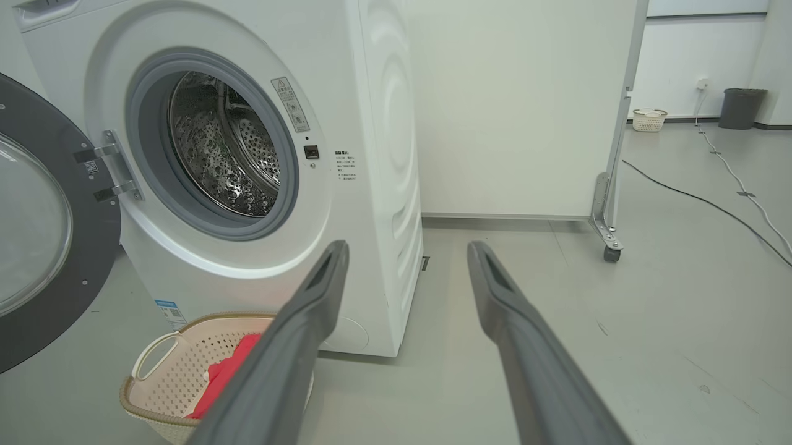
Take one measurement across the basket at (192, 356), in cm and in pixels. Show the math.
Real span ~ 23.9 cm
Edges: (146, 421), (224, 312)
Apparent span = sqrt((224 - 146)**2 + (421 - 312)**2) = 134 px
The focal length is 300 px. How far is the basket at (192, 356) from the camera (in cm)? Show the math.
Depth = focal length * real span / apparent span = 300 * 23.9 / 134 = 53.5 cm
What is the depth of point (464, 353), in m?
0.696
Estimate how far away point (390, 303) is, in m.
0.604
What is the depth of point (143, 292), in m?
1.034
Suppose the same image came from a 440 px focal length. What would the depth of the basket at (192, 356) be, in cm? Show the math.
Depth = focal length * real span / apparent span = 440 * 23.9 / 134 = 78.5 cm
